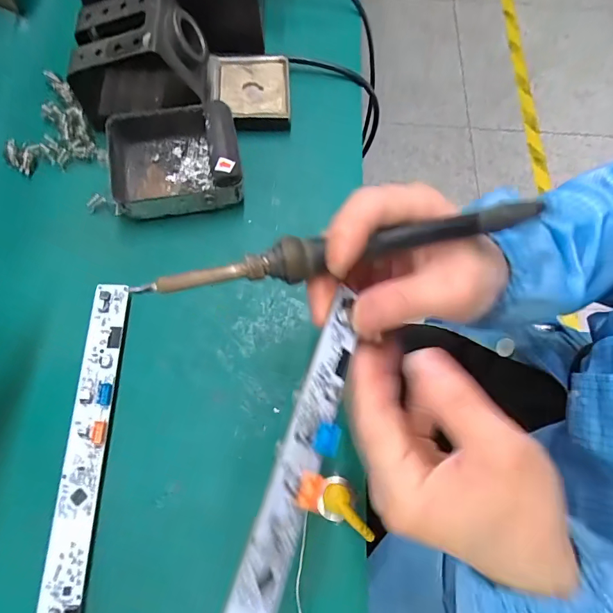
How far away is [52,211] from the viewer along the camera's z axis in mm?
320

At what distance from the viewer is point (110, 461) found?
251 millimetres

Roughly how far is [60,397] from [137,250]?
11.8cm

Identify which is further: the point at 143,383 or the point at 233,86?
the point at 233,86

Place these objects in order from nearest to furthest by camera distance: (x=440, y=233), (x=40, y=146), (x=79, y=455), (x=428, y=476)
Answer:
(x=428, y=476) → (x=440, y=233) → (x=79, y=455) → (x=40, y=146)

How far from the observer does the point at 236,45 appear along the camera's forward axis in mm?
371

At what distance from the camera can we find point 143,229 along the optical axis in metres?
0.32

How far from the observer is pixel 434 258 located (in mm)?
212

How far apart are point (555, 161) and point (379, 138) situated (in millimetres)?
559

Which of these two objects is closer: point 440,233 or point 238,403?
point 440,233

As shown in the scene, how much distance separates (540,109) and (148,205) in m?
1.39

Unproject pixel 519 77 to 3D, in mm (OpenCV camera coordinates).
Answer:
(723, -777, 1410)

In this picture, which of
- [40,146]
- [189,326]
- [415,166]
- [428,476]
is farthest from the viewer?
[415,166]

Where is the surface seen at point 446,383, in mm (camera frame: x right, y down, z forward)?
(65, 36, 194)

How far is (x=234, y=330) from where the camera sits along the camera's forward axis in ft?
0.95

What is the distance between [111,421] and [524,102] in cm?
159.5

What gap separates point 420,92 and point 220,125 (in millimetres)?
1142

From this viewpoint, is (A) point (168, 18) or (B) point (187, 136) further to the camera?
(B) point (187, 136)

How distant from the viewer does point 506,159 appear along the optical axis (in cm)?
129.0

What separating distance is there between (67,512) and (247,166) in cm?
26.6

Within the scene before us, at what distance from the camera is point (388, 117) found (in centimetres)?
124.3

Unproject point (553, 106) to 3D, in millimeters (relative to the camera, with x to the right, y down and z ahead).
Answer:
(760, -614, 1278)

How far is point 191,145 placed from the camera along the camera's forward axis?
0.34 m
